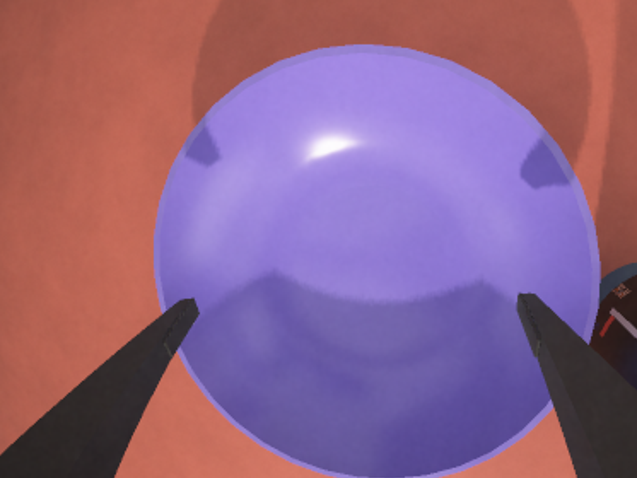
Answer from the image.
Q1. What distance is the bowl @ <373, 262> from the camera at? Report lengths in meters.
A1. Depth: 0.169m.

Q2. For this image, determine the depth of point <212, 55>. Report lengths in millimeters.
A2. Looks like 180mm.

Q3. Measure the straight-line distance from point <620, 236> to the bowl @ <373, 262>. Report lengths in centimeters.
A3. About 10.7cm.

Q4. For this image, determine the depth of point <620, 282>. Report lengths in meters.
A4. Estimated at 0.129m.

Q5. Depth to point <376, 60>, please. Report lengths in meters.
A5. I'd say 0.121m.

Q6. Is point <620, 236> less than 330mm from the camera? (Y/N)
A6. Y

